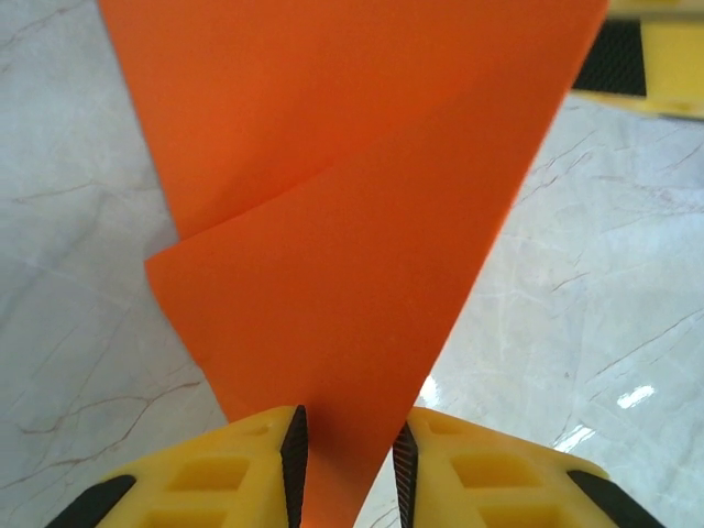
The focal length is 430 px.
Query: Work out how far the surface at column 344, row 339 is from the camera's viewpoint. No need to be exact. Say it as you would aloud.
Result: Three inches.
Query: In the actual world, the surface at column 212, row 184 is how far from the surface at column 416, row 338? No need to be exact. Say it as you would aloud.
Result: Two inches.
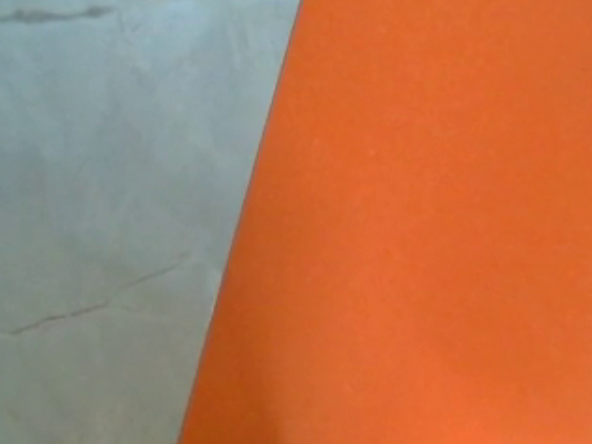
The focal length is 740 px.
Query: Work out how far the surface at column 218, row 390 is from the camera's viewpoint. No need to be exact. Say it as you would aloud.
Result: Three inches.
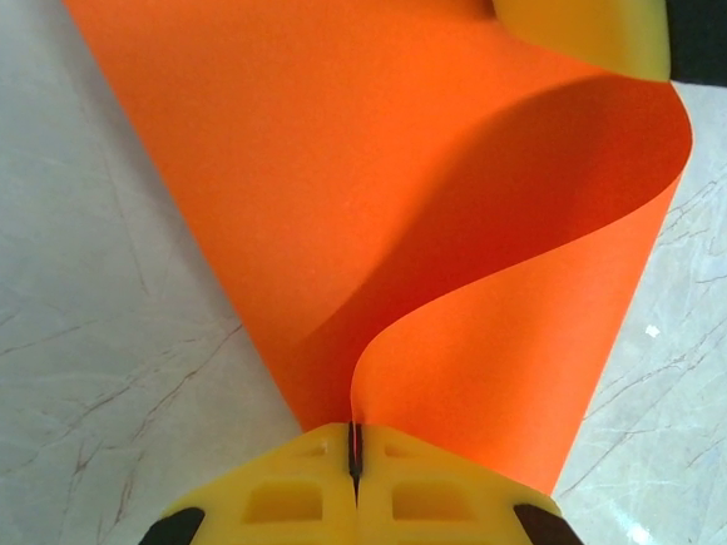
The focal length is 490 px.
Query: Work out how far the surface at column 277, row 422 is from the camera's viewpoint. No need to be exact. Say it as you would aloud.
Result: Four inches.
